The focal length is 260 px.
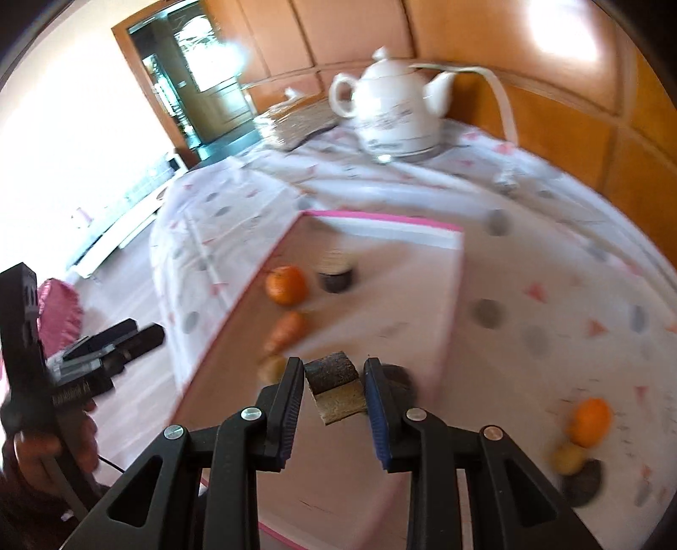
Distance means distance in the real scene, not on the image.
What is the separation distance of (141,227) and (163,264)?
2.193 metres

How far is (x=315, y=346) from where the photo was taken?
230mm

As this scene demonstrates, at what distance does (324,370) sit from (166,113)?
2.781 metres

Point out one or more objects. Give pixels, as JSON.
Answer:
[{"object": "yellowish fruit", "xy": [569, 457]}]

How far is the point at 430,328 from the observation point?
0.209 meters

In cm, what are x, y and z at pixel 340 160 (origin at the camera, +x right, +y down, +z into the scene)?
(1.3, -24.2, 42.1)

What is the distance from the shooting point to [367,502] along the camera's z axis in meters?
0.142

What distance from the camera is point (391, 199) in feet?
1.044

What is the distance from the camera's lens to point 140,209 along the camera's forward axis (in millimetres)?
1756

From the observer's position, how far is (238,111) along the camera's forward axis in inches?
129.73

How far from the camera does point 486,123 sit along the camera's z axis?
0.322 meters

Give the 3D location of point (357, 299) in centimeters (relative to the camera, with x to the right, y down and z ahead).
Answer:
(2.3, 0.4, 24.6)

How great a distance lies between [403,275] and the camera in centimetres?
24.8

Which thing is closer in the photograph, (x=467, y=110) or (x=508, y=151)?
(x=508, y=151)

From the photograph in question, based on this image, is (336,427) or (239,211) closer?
(336,427)

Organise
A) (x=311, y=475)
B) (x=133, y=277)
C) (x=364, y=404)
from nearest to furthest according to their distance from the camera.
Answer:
(x=364, y=404), (x=311, y=475), (x=133, y=277)

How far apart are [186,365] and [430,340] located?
0.881 ft

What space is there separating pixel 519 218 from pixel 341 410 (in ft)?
0.898
